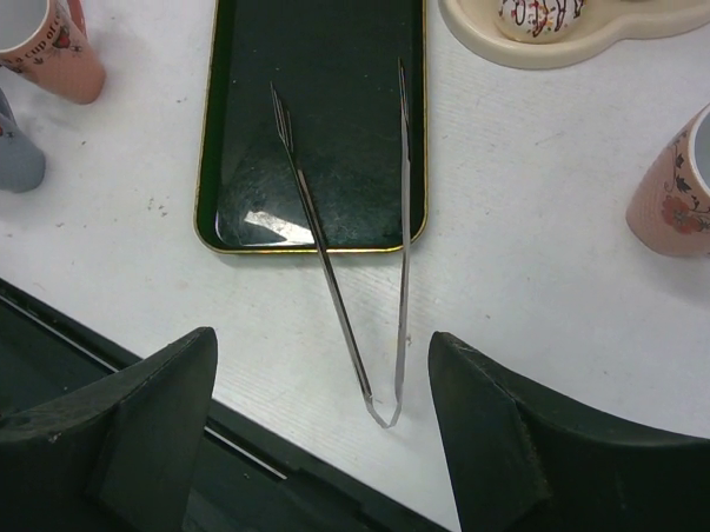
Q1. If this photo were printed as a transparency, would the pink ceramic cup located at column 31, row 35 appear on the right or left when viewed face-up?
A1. left

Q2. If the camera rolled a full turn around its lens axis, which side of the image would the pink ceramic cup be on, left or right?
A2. left

